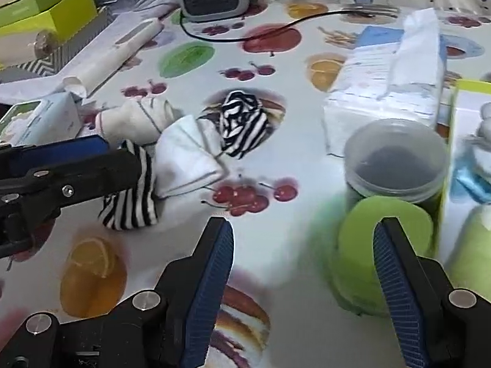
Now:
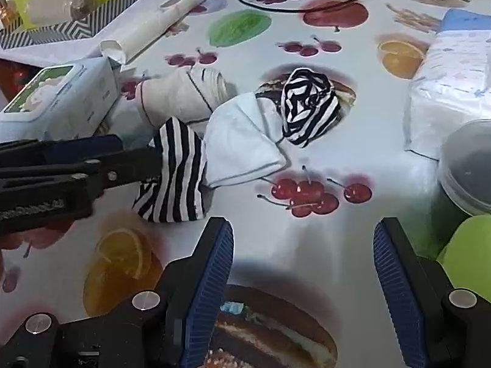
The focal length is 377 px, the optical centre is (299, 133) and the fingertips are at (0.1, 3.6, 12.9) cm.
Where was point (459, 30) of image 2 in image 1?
[370, 45]
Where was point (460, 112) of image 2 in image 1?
[365, 115]
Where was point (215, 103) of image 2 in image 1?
[163, 126]
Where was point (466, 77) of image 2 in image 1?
[368, 85]
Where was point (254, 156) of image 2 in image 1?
[195, 168]
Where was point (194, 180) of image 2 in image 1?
[147, 192]
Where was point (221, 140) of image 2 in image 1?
[167, 156]
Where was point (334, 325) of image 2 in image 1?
[267, 301]
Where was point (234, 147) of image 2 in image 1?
[179, 162]
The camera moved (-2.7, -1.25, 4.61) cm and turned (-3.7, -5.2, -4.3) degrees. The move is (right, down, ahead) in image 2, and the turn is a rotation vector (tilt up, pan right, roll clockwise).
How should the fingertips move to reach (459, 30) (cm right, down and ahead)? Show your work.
In image 1: (370, 45)
Lens distortion: too large to triangulate
Depth by eye ≈ 27.7 cm
Right of the camera ≈ 12.9 cm
Down from the camera ≈ -8.3 cm
From the fingertips = (right, down, depth) - fingertips = (12.9, -8.3, 27.7) - (0.1, 3.6, 12.9) = (12.8, -11.9, 14.8) cm
Between the fingers? no
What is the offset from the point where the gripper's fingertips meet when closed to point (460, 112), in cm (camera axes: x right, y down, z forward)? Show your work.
In image 1: (365, 115)
Lens distortion: too large to triangulate
Depth by eye ≈ 22.2 cm
Right of the camera ≈ 10.2 cm
Down from the camera ≈ -1.3 cm
From the fingertips = (right, down, depth) - fingertips = (10.2, -1.3, 22.2) - (0.1, 3.6, 12.9) = (10.1, -4.9, 9.3) cm
Between the fingers? no
